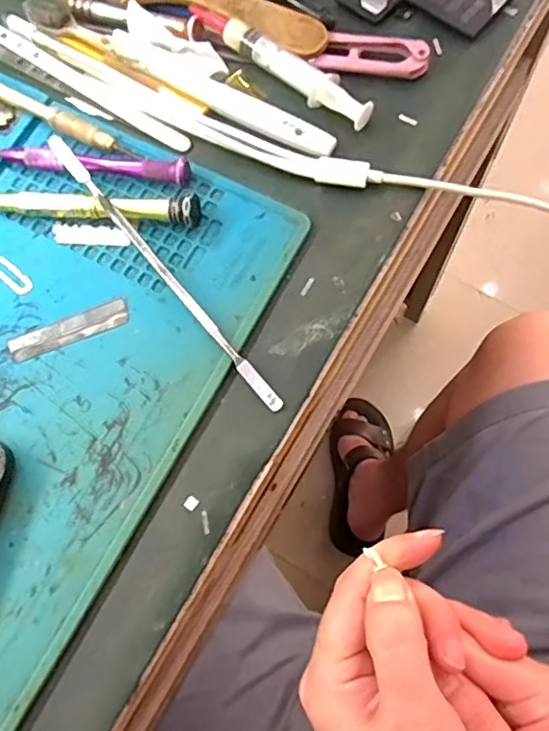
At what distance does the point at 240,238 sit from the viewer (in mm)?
295

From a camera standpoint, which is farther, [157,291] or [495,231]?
[495,231]

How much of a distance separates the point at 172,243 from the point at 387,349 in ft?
2.657

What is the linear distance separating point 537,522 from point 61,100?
0.435 meters

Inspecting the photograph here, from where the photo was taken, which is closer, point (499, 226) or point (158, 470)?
point (158, 470)

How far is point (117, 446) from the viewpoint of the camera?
0.882 feet

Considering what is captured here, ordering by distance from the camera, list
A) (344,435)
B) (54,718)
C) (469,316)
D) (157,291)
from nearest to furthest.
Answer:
(54,718) < (157,291) < (344,435) < (469,316)

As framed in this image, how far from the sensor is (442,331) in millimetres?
1067

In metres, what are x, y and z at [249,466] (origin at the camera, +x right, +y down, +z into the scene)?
(-0.011, 0.045, 0.261)

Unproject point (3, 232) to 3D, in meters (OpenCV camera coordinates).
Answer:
(-0.136, -0.066, 0.305)

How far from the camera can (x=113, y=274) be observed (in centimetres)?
29.4

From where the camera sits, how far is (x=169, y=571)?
0.251 meters

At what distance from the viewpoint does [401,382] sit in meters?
1.072

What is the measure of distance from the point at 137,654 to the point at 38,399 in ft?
0.399

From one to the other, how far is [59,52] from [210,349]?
0.185m

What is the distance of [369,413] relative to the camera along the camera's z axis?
1018 millimetres

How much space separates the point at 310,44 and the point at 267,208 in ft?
0.314

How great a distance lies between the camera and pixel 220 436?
26.7 cm

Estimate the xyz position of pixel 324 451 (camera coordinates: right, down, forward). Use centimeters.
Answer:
(8.6, 14.6, 99.2)

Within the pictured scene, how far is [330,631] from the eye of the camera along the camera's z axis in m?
0.240

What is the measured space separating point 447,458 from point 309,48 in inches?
14.84

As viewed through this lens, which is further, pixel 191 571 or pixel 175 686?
pixel 175 686

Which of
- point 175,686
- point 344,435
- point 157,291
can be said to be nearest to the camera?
point 157,291
